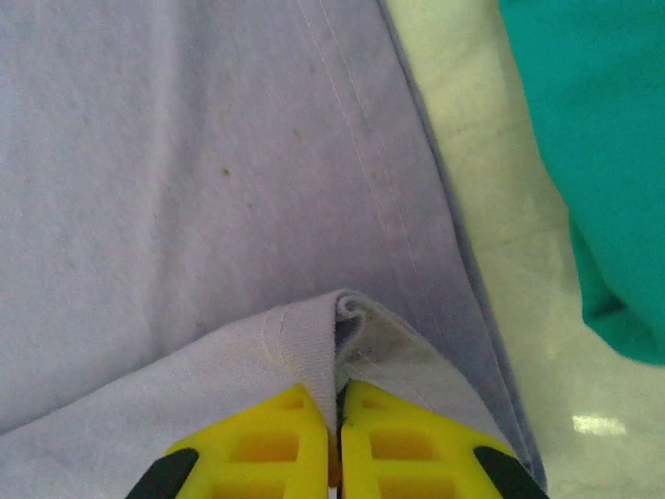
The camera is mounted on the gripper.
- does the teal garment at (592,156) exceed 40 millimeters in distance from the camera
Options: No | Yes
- Yes
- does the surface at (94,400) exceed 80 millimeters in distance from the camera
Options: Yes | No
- Yes
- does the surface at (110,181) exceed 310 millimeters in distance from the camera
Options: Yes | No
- No
